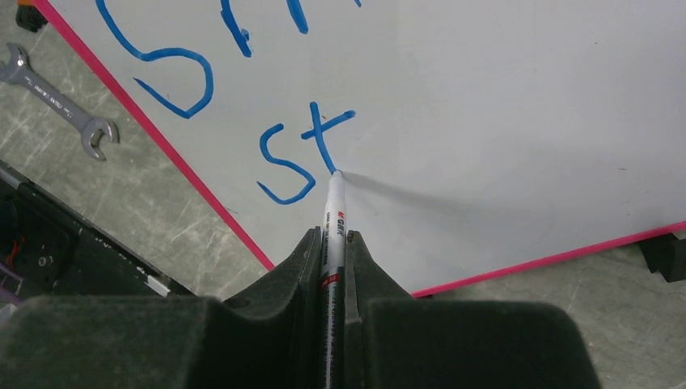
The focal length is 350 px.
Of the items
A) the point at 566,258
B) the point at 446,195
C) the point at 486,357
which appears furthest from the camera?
the point at 566,258

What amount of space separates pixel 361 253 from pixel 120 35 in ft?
0.442

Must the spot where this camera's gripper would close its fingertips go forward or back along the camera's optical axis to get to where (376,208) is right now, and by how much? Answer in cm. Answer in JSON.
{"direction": "forward", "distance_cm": 5.3}

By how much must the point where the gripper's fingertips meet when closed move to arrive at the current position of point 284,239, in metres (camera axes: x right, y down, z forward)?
(-0.035, 0.010, 0.069)

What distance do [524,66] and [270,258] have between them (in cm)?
18.0

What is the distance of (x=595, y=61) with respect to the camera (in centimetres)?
15.1

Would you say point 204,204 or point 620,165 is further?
point 204,204

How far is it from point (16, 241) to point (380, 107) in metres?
0.460

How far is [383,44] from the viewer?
5.79 inches

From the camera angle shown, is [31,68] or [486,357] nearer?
[486,357]

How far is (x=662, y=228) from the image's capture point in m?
0.209

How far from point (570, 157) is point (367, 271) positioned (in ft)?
0.479

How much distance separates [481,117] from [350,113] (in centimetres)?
6.3

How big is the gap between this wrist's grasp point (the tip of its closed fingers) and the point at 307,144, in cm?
5.3

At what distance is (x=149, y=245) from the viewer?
1.149 feet

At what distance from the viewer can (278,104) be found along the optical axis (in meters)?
0.163

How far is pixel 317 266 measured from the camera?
0.325ft

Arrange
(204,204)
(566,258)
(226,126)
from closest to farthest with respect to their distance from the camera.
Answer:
(226,126), (566,258), (204,204)

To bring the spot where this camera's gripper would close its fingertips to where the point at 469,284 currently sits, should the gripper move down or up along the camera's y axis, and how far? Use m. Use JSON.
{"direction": "down", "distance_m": 0.044}

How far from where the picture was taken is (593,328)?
235 mm

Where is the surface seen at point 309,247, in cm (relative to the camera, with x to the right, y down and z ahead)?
(-1.3, 1.7, 11.3)

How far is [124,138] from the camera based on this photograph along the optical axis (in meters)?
0.368

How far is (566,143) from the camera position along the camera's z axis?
17.6 centimetres

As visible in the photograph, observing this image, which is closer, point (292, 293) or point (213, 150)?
point (292, 293)

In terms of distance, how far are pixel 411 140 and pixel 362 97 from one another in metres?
0.033

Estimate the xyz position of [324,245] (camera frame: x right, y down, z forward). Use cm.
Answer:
(-0.8, 1.7, 11.7)

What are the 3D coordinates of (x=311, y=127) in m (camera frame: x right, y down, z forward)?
(-0.019, -0.032, 0.171)
